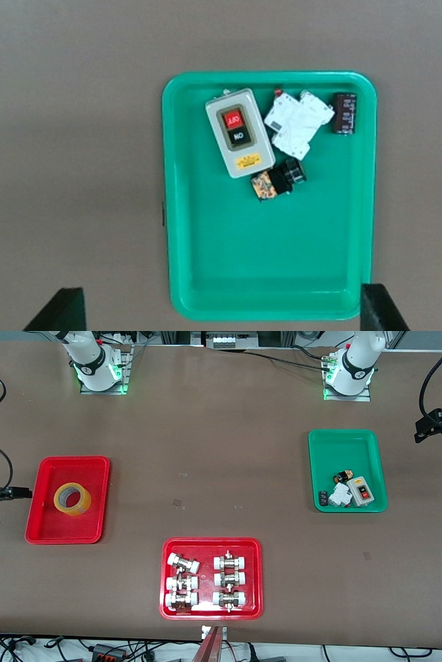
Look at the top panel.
Find the depth of the green tray located at (269, 282).
1) 236.7 cm
2) 33.1 cm
3) 63.7 cm
4) 122.8 cm
Answer: 3
Measure the width of the green tray located at (269, 282) from the image.
1) 15.1 cm
2) 26.6 cm
Answer: 2
